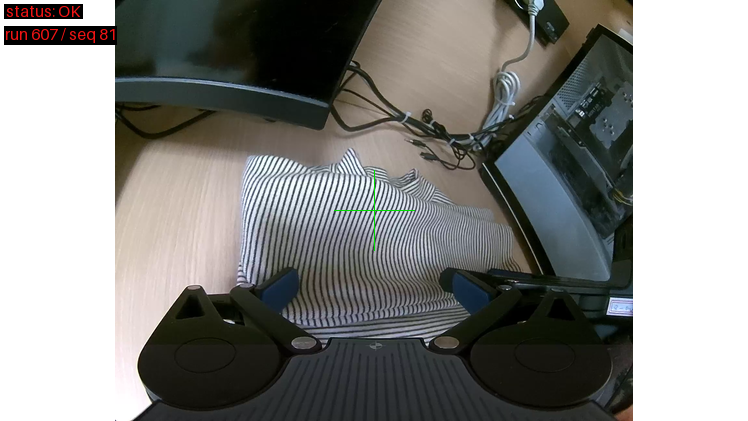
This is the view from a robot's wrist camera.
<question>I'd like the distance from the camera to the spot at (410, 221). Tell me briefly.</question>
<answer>It's about 8.5 inches away.</answer>
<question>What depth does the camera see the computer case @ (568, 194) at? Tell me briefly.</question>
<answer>Maybe 11.1 inches.</answer>
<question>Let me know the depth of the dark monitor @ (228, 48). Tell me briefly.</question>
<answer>Looks like 3.6 inches.</answer>
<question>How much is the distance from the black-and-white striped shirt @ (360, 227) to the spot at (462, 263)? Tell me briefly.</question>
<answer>Just about 4.6 inches.</answer>
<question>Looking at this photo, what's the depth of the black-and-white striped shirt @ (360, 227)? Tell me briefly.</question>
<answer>About 7.4 inches.</answer>
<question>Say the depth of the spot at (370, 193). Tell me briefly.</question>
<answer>Approximately 7.7 inches.</answer>
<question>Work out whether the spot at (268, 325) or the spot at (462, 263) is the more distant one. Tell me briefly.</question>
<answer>It would be the spot at (462, 263).</answer>
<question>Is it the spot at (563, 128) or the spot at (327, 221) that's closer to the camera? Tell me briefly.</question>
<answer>the spot at (327, 221)</answer>
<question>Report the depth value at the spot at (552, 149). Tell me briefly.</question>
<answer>12.1 inches, roughly.</answer>
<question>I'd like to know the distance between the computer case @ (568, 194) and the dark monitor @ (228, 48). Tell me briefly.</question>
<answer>That's roughly 16.8 inches.</answer>
